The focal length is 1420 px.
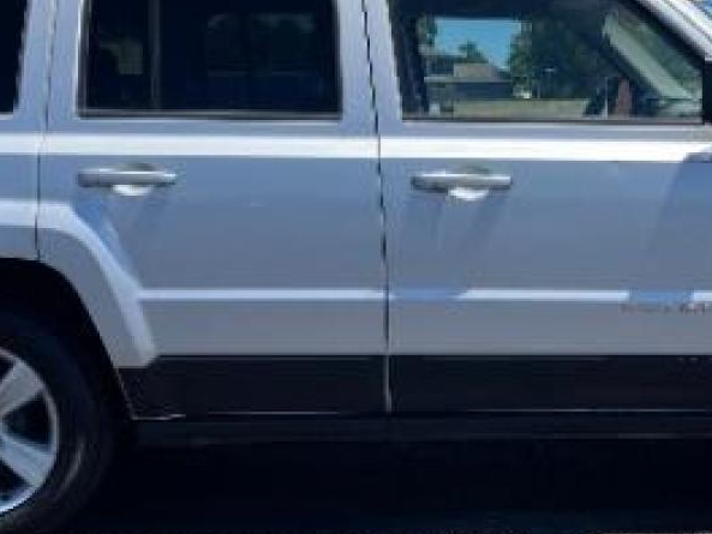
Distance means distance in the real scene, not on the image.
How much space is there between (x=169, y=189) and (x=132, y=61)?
47 centimetres

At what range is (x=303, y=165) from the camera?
180 inches

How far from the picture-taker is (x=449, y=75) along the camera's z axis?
15.4 ft

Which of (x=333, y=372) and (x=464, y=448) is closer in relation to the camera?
(x=333, y=372)

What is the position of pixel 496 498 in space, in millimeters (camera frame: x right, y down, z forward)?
(527, 869, 5302)

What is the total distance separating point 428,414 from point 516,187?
32.4 inches

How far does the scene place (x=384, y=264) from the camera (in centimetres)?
459

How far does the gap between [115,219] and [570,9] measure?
5.37 ft

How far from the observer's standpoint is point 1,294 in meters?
4.85

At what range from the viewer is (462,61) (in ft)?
15.4

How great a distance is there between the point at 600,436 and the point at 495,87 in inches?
47.7

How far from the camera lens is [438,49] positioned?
185 inches

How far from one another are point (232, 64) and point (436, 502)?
70.5 inches

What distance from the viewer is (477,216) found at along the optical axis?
4547 millimetres

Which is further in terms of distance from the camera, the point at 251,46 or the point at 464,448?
the point at 464,448

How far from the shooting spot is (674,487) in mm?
5365

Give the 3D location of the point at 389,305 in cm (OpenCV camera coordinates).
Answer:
(11, 12, 460)

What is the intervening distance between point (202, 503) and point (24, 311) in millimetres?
1069

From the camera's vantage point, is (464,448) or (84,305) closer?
(84,305)

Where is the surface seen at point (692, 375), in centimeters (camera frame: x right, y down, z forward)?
(111, 36, 464)

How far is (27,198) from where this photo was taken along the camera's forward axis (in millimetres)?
4639
